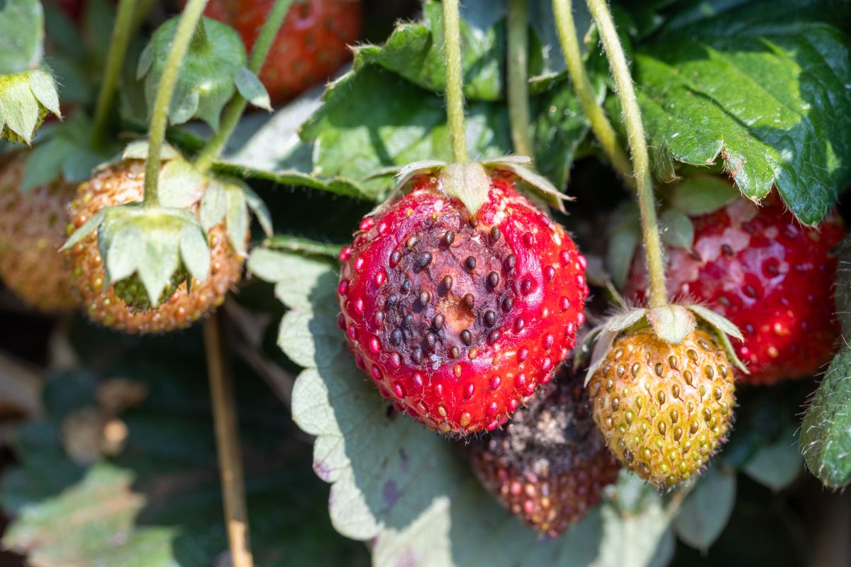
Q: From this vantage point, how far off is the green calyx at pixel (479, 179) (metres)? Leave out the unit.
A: 0.155
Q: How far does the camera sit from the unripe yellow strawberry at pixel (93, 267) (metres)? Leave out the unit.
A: 0.166
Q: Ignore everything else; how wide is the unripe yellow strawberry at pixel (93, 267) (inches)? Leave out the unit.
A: 0.9
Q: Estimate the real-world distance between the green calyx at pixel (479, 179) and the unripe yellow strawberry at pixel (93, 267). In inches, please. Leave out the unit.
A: 2.0
